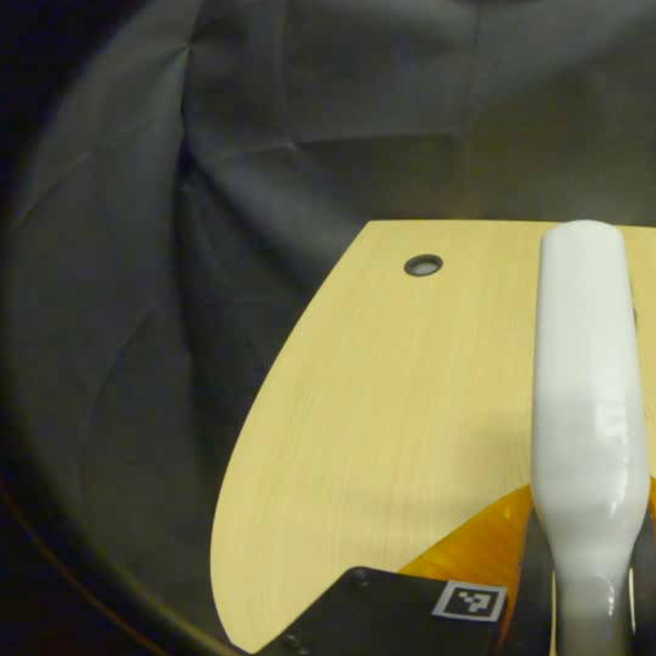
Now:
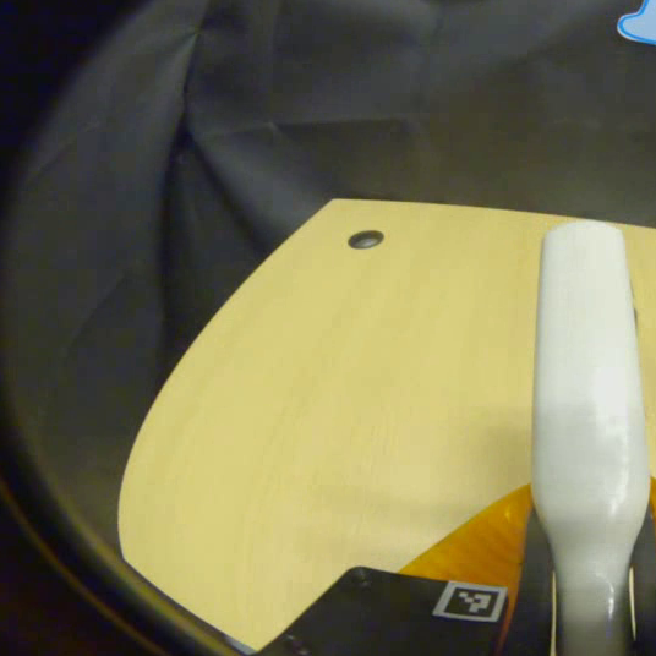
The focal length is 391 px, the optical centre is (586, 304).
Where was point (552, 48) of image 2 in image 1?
[602, 55]
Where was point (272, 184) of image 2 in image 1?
[298, 208]
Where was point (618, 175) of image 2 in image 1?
out of view
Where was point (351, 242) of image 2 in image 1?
[408, 269]
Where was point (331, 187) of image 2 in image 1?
[366, 208]
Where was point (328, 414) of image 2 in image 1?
[454, 465]
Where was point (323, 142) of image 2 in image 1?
[354, 160]
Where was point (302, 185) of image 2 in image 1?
[334, 207]
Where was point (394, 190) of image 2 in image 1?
[439, 208]
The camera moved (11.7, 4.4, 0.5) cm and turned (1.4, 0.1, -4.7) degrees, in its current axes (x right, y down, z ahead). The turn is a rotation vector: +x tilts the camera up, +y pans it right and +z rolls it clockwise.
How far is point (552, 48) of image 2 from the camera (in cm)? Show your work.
Same point in image 1: (602, 55)
Lens distortion: too large to triangulate
Depth ≈ 51.7 cm
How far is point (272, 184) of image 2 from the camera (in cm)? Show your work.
Same point in image 1: (298, 208)
Lens distortion: too large to triangulate
Depth ≈ 59.9 cm
